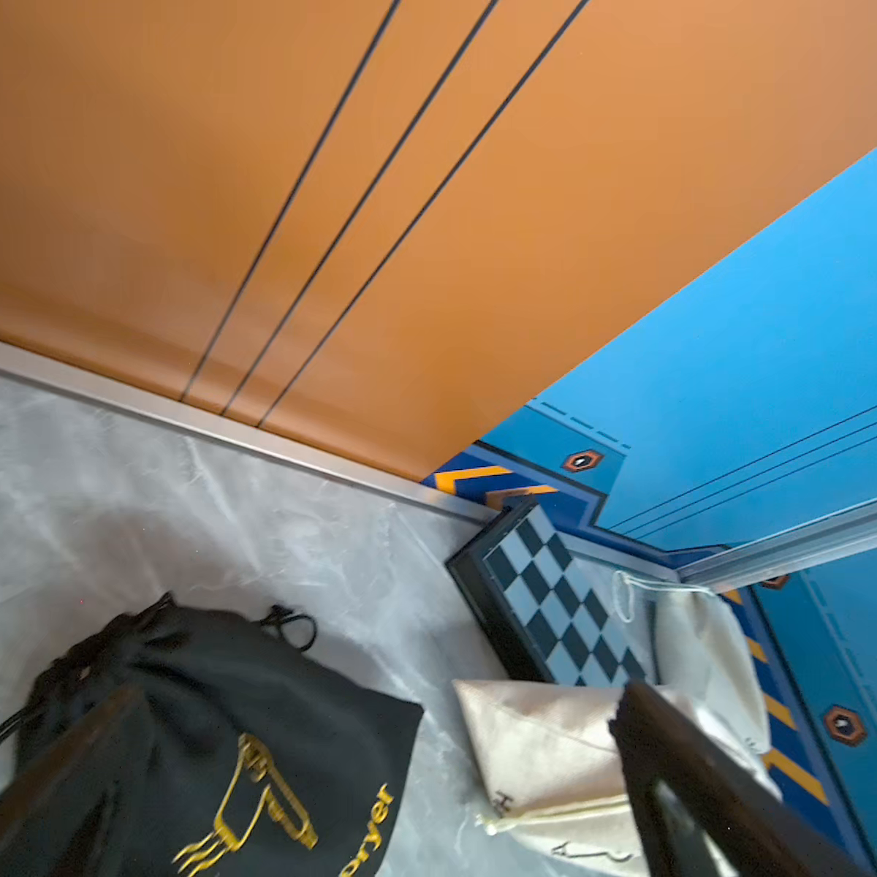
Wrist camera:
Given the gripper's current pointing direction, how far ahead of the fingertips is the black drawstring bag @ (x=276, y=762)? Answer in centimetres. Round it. 10
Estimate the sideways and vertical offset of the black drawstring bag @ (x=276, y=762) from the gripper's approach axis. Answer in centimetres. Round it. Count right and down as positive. [-6, 19]
